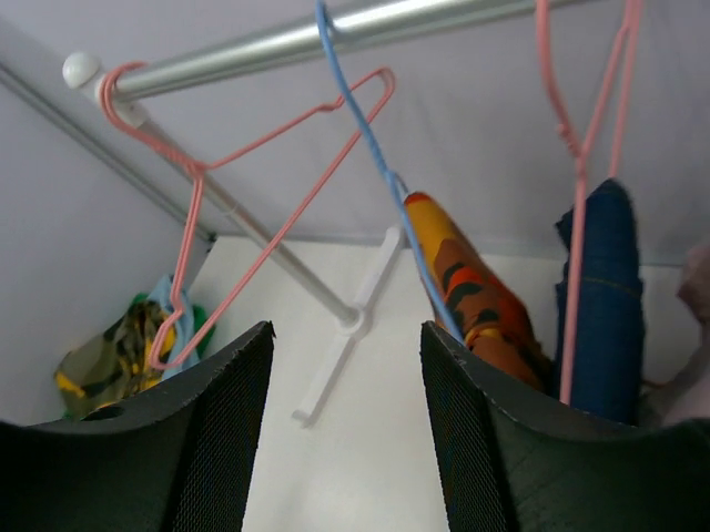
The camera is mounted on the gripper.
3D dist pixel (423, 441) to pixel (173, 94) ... 0.63 m
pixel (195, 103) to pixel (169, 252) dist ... 0.48 m
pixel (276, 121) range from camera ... 0.63 m
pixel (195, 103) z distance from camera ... 0.66 m
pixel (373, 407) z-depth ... 0.64 m
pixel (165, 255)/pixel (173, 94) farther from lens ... pixel (165, 255)
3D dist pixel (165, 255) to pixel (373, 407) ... 0.66 m
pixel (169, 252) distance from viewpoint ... 1.04 m
